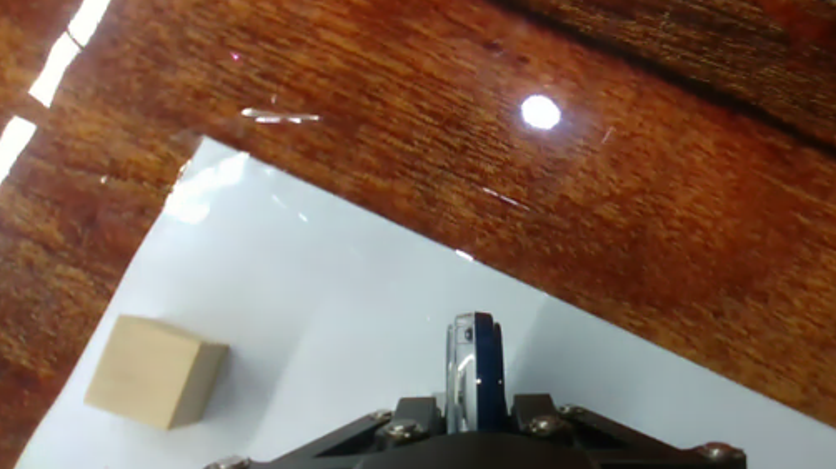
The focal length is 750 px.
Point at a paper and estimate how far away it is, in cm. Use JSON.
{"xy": [273, 270], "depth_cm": 28.7}
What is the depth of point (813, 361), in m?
0.284
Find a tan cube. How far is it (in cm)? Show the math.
Location: (159, 365)
Endpoints: (103, 354), (209, 394)
Apparent size = √((209 − 103)² + (394 − 354)²) = 113 px
Actual size ≈ 3.8 cm
Distance = focal length × actual size ÷ apparent size = 750 × 3.8 ÷ 113 = 25.2 cm
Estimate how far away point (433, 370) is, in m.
0.281
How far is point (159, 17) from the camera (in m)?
0.307
